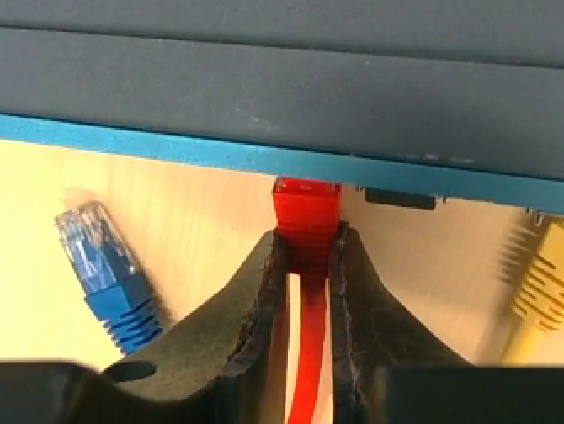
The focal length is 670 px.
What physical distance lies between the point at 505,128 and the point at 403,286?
0.075 meters

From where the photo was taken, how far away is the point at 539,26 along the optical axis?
76 millimetres

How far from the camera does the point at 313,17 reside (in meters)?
0.086

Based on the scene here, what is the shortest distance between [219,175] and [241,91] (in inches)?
2.49

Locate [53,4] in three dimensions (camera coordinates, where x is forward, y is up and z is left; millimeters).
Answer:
(100, 31, 34)

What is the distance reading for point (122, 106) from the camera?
10.4cm

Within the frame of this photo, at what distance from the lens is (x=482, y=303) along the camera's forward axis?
0.147 m

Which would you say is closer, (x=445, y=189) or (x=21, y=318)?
(x=445, y=189)

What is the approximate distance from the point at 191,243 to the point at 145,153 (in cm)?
6.6

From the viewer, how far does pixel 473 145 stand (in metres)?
0.086

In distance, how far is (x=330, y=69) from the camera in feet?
0.290

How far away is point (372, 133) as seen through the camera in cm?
9.1

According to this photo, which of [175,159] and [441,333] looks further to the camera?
[441,333]

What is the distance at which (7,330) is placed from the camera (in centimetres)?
21.5

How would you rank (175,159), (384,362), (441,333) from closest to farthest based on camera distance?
(384,362), (175,159), (441,333)

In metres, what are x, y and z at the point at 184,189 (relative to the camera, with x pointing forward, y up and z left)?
(0.163, 0.006, 0.023)

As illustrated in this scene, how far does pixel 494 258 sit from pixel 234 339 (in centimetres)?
7.4

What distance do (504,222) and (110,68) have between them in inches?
3.28

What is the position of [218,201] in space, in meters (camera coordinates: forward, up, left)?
(0.161, 0.003, 0.015)

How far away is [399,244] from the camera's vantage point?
0.148 meters

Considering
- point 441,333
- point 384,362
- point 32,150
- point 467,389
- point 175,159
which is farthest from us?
point 32,150

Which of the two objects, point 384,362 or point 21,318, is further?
point 21,318

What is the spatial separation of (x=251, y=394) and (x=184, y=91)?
51 mm
